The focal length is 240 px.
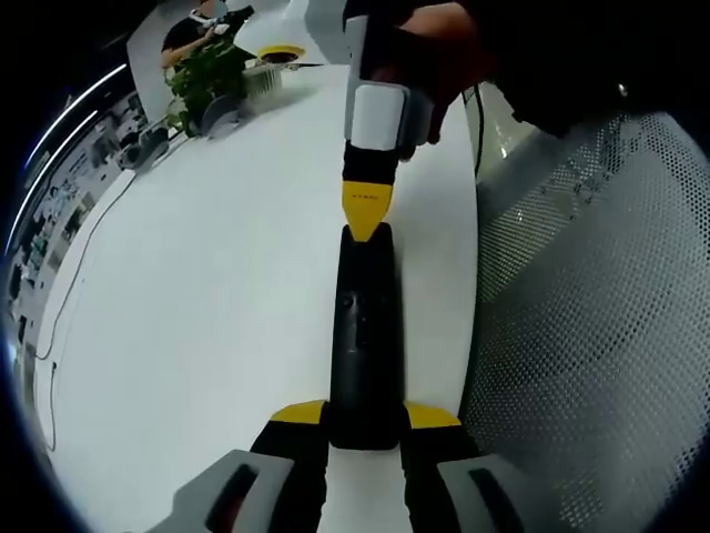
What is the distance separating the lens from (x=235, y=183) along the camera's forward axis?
236mm

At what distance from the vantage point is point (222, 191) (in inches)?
9.07

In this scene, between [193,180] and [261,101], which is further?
[261,101]

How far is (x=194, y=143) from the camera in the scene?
0.35 m

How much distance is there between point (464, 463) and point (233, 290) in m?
0.18

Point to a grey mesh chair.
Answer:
[588, 312]

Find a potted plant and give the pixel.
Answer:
(205, 78)

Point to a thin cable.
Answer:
[66,300]

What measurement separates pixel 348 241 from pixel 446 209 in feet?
0.36

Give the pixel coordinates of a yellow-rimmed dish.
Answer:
[280,51]

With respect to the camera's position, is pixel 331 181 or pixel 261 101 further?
pixel 261 101

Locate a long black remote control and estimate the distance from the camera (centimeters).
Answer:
[364, 333], 11.3 centimeters

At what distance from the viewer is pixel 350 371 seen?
0.11 m

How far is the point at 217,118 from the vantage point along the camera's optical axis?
1.027 ft

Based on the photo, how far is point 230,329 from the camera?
14.6 centimetres

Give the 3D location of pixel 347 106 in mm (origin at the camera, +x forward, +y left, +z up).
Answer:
(82, 8, 79)

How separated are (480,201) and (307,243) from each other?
17.4cm

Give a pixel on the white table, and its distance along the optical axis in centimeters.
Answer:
[222,278], 16.8 centimeters

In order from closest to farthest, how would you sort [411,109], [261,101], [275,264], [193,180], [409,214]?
[411,109] → [275,264] → [409,214] → [193,180] → [261,101]

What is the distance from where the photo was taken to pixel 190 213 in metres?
0.22

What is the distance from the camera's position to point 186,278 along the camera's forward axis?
0.17m

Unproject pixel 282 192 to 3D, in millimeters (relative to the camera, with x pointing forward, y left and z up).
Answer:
(217, 86, 94)
